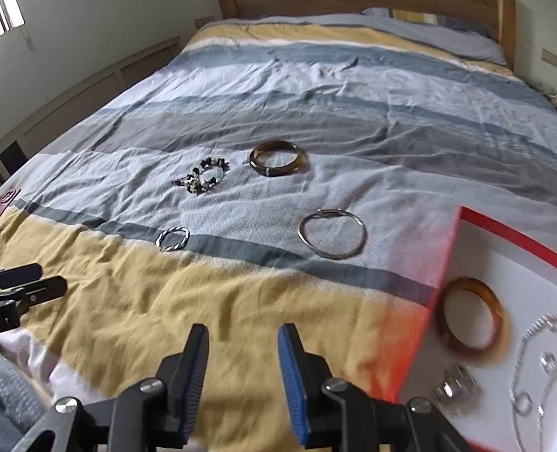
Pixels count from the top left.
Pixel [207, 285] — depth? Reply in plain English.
Seen from the camera, pixel [207, 285] lies at a depth of 10.3 inches.
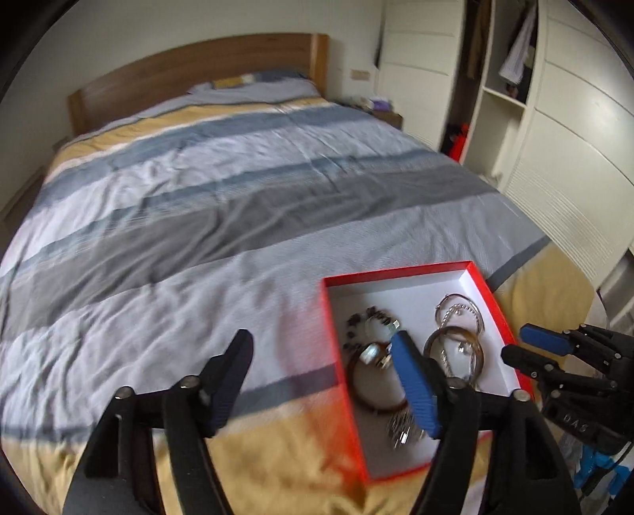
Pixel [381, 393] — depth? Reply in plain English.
Seen from the camera, pixel [381, 393] lies at a depth of 8.3 inches.
